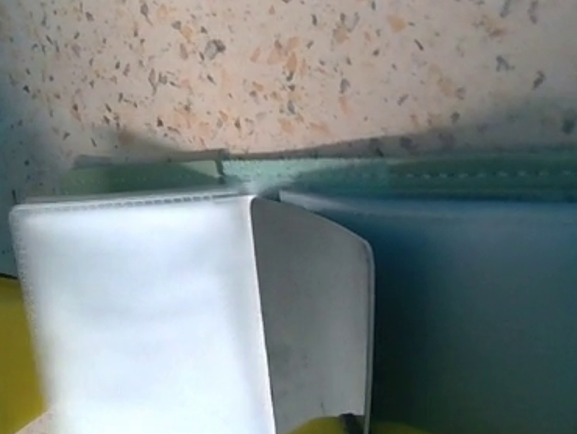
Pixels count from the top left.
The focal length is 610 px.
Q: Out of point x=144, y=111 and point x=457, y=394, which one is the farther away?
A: point x=144, y=111
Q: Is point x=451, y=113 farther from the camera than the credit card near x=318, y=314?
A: nope
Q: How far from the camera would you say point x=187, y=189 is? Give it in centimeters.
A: 13.6 cm
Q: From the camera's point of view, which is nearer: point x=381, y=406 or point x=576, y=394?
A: point x=576, y=394
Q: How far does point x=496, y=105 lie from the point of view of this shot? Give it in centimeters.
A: 8.8 cm
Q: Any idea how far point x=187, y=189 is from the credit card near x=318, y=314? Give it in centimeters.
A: 4.2 cm
